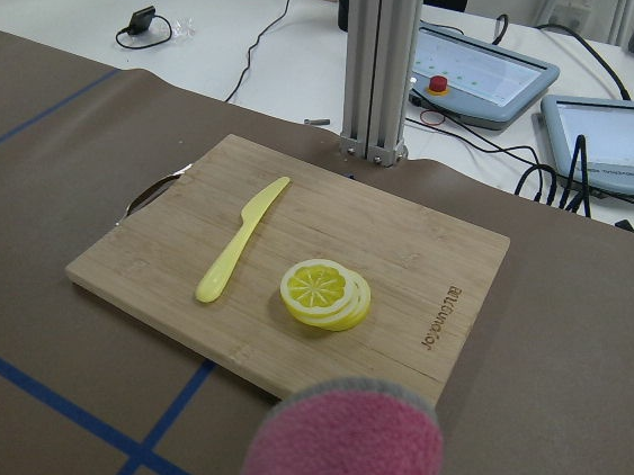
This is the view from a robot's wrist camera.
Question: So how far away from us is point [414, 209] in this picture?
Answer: 51.2 centimeters.

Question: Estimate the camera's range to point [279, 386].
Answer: 38.1 centimeters.

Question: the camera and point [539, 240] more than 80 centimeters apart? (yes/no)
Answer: No.

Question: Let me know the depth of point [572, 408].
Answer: 38.2 centimeters.

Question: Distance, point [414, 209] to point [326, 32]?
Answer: 68.8 centimeters.

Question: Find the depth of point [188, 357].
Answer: 41.5 centimeters.

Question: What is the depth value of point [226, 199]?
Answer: 52.1 centimeters.

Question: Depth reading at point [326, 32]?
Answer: 107.0 centimeters.

